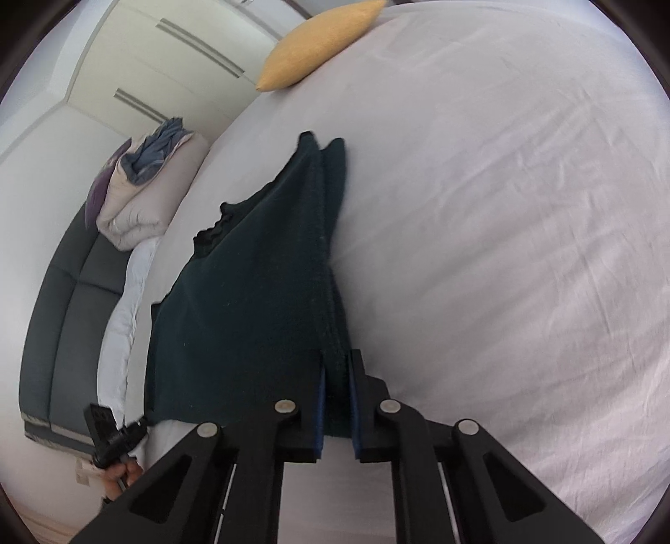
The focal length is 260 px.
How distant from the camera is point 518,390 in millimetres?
85

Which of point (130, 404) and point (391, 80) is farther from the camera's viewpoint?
point (130, 404)

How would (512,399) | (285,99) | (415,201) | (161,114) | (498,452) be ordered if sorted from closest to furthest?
(498,452) < (512,399) < (415,201) < (285,99) < (161,114)

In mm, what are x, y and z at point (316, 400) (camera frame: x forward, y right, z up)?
(84, -7, -38)

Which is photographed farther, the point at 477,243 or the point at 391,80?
the point at 391,80

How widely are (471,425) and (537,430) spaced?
0.047 meters

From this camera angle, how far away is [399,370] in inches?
4.96

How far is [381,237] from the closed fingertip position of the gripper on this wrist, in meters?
0.085

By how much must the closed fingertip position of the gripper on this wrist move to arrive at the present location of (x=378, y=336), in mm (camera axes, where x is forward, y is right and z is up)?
(12, 22, 11)

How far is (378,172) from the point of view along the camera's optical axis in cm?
19.0

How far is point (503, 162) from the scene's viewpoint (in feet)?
0.393

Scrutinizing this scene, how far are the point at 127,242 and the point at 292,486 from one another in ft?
5.163

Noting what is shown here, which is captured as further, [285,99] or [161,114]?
[161,114]

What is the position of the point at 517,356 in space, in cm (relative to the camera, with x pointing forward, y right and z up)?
(9.0, 7.9, -2.9)

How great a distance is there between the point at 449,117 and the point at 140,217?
1.303 meters

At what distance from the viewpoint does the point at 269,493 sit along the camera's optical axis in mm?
43

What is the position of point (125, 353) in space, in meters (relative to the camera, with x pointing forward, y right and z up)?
(0.768, -0.870, -0.257)

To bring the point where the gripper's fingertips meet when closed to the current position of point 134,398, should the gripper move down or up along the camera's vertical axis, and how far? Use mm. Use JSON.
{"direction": "down", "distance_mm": 294}

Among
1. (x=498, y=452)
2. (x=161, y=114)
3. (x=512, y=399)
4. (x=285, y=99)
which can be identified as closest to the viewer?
(x=498, y=452)

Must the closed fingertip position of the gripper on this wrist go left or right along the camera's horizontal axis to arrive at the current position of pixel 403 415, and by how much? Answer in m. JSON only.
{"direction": "right", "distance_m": 0.020}

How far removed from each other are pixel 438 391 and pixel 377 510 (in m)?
0.075

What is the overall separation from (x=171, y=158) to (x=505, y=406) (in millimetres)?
1475

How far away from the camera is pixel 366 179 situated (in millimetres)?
197

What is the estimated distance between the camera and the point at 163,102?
4.514 feet

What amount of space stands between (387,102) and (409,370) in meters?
0.270

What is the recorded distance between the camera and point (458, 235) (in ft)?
0.424

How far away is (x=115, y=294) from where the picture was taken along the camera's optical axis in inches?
43.39
